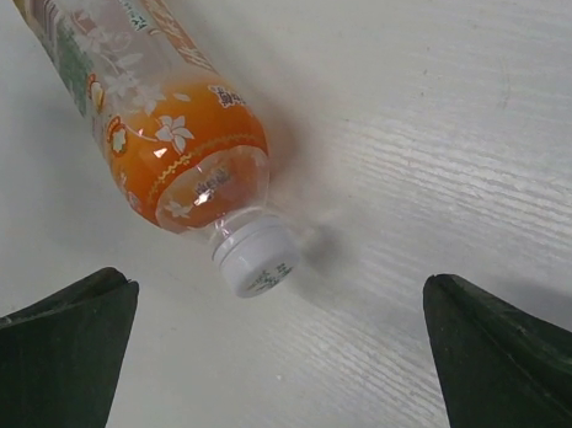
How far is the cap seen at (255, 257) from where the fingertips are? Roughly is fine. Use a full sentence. The distance from the fingertips to the cap seen at (255, 257) is 0.04 m.
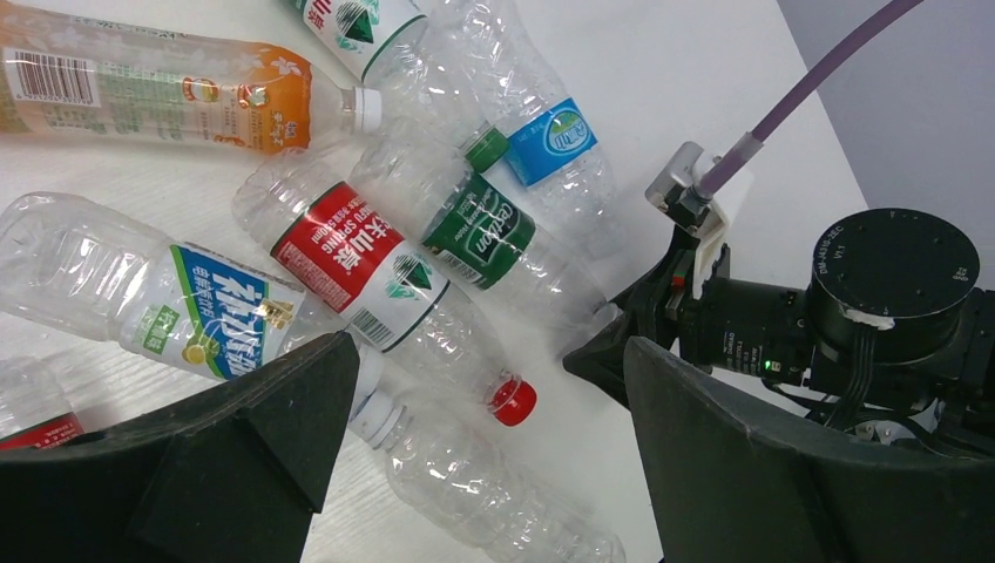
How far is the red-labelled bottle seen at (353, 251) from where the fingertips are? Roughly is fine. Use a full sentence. The distance from the fingertips to the red-labelled bottle seen at (353, 251) is 0.17 m.
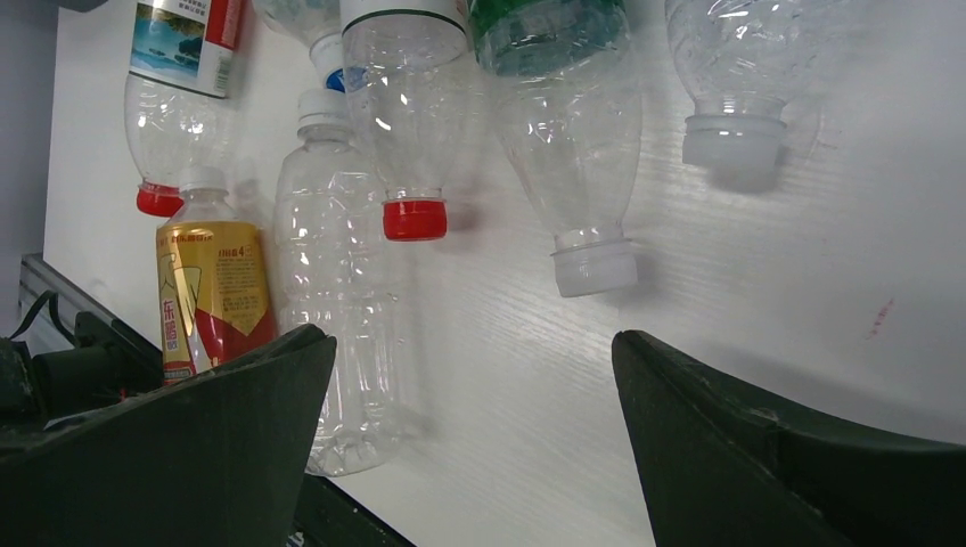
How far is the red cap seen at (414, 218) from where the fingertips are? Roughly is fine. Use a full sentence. The distance from the fingertips to the red cap seen at (414, 218) is 0.11 m.
